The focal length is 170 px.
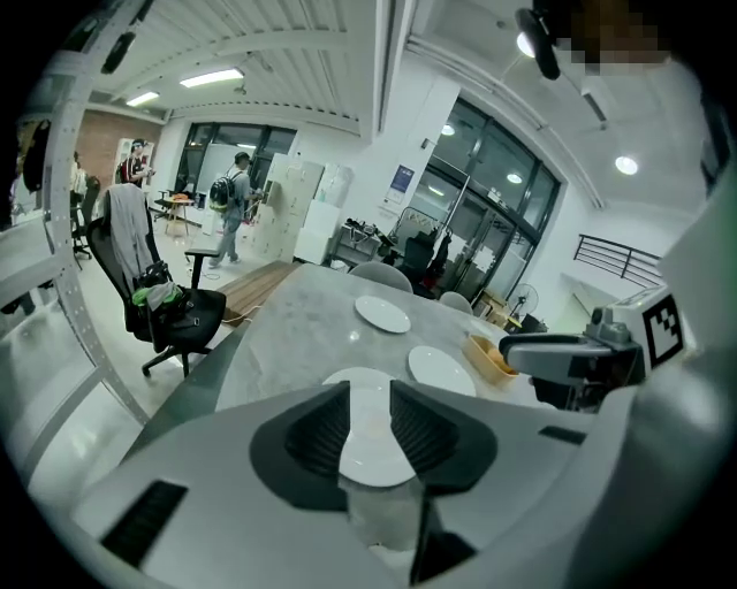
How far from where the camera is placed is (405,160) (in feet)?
8.338

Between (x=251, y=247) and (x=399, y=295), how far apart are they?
10.127ft

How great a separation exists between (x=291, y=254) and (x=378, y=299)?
269.6cm

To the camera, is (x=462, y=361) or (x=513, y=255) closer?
(x=462, y=361)

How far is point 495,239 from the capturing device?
326.9cm

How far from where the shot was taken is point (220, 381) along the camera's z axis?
0.675 metres

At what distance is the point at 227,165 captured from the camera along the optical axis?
235.1cm

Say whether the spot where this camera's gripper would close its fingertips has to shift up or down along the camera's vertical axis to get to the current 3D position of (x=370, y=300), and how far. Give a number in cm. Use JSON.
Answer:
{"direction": "up", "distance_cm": 4.3}

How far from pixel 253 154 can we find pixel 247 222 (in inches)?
57.34

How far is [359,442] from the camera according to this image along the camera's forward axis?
153 mm

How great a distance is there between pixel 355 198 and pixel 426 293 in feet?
6.699

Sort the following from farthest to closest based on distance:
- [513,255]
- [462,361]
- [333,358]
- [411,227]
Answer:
[513,255] → [411,227] → [462,361] → [333,358]

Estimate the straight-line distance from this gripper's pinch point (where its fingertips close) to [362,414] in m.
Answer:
0.117

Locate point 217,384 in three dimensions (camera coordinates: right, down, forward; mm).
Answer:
(-754, 438, 646)

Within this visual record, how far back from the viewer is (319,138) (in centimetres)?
235.2

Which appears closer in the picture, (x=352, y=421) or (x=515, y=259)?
(x=352, y=421)

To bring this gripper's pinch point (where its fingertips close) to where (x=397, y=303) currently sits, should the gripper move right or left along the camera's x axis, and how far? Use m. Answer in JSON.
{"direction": "right", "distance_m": 0.090}

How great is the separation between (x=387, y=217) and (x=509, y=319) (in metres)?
3.305

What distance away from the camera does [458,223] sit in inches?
124.41

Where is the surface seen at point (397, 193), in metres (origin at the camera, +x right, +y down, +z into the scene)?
(0.520, -1.829, 2.771)

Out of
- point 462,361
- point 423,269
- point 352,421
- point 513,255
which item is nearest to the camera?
point 352,421

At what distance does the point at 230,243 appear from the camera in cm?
196.2

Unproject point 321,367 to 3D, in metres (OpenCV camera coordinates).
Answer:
(-0.065, 0.099, 0.229)

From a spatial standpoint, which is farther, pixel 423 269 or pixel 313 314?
pixel 423 269

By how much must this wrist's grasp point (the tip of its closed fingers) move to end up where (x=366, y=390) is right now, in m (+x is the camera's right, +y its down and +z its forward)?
(-0.010, 0.072, 0.107)

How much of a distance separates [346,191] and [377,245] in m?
1.087

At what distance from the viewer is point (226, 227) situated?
1.773 m
